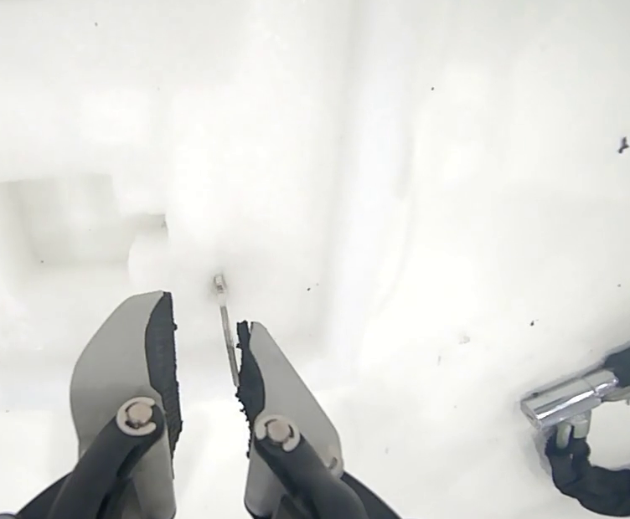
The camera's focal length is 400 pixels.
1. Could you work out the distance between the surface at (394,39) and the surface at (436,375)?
distance from the surface at (394,39) to the surface at (436,375) is roughly 16.4 cm
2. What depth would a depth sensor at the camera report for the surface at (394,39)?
In camera coordinates, the surface at (394,39) has a depth of 15.9 cm.
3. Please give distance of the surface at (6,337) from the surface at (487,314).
From the surface at (6,337) to the surface at (487,314) it is 23.8 cm.
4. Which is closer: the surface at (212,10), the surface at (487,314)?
Of the surface at (212,10) and the surface at (487,314), the shallower in depth is the surface at (212,10).
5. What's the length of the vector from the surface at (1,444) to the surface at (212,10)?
The segment joining the surface at (1,444) and the surface at (212,10) has a length of 23.9 cm.
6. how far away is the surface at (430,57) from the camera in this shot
Seen from the camera, the surface at (430,57) lies at a depth of 16.7 cm.
